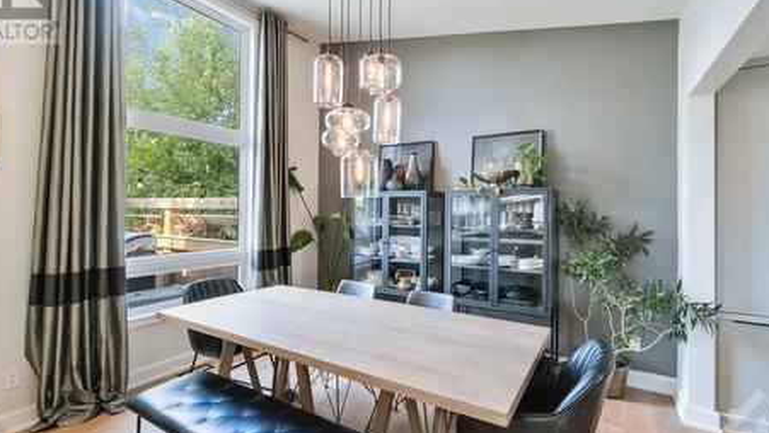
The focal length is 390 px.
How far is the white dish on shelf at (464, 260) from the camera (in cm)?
350.5
